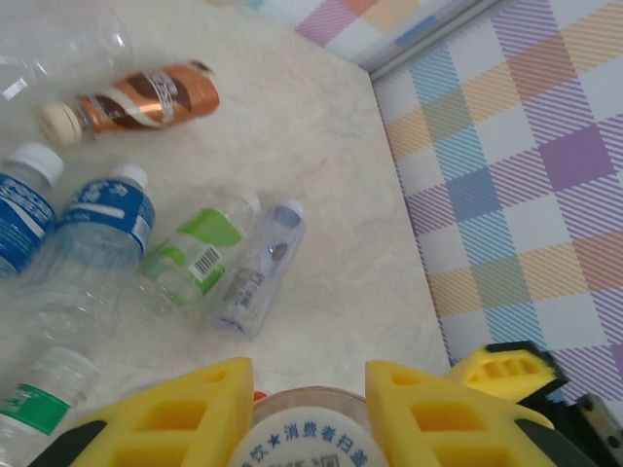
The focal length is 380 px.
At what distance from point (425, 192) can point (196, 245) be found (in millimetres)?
603

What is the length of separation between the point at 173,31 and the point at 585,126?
0.65m

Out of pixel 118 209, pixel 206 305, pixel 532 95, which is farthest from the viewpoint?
pixel 532 95

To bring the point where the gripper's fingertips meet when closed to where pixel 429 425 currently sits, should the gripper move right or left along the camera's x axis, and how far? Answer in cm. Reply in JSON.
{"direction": "right", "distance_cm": 2.2}

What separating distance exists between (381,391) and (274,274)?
32.6cm

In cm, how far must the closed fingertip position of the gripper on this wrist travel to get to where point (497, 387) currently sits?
16.1

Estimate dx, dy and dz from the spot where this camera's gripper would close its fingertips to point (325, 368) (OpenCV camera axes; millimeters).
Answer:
(24, 134, 391)

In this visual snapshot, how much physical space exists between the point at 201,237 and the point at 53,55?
0.21m

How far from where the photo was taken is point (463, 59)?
0.76 meters

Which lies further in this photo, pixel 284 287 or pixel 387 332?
pixel 387 332

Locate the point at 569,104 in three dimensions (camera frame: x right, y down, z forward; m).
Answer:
(0.448, -0.221, 0.642)

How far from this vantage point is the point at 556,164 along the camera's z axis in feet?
2.15

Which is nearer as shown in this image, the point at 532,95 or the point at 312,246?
the point at 312,246

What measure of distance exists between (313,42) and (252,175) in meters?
0.38

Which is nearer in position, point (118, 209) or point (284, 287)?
point (118, 209)

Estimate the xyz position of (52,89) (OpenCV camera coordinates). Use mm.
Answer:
(-197, -113, 293)

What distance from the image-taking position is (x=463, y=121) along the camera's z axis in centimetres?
75.8

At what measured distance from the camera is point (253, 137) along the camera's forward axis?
0.51 metres

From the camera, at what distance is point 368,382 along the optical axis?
3.40 inches

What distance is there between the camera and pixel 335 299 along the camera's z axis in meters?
0.54

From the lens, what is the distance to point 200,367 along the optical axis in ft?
1.18

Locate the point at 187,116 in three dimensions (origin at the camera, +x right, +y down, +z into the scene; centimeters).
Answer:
(-11.8, -11.8, 38.0)

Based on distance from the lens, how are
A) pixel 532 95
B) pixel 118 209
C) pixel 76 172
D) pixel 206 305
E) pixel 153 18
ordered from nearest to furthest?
pixel 118 209 → pixel 76 172 → pixel 206 305 → pixel 153 18 → pixel 532 95

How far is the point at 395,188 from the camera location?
2.558ft

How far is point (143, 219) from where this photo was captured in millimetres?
299

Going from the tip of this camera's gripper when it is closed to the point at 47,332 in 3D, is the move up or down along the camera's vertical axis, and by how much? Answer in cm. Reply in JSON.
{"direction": "down", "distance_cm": 3.2}
